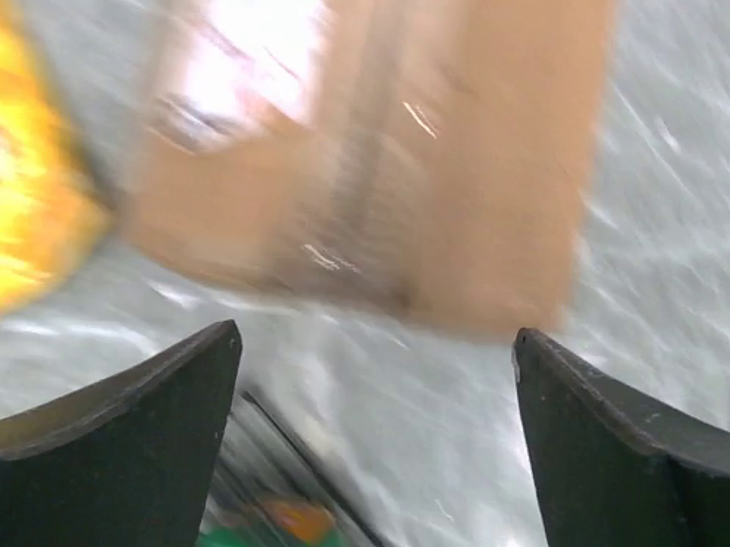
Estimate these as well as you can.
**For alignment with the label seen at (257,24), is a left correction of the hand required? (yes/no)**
yes

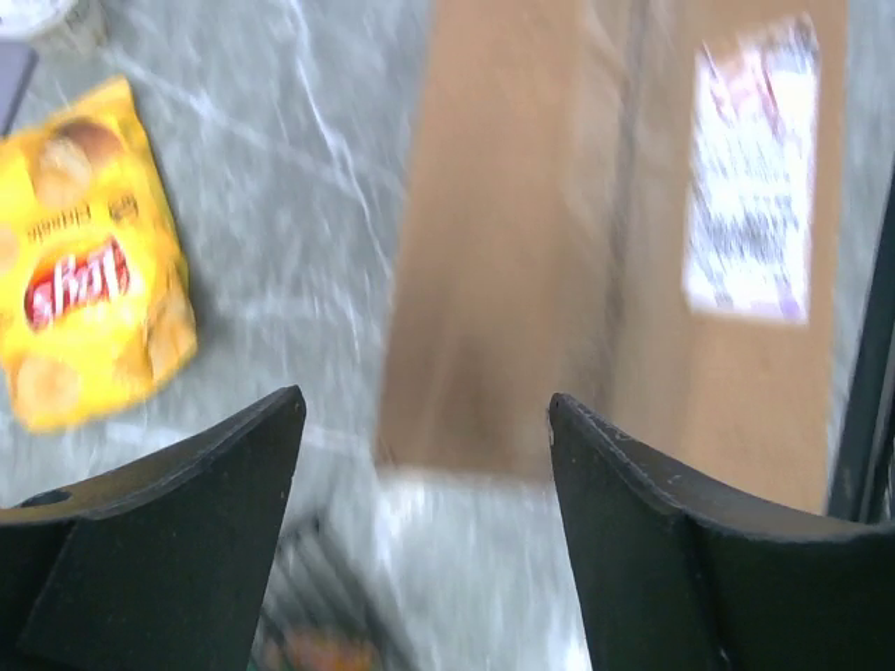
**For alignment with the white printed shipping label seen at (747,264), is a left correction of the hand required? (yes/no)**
no

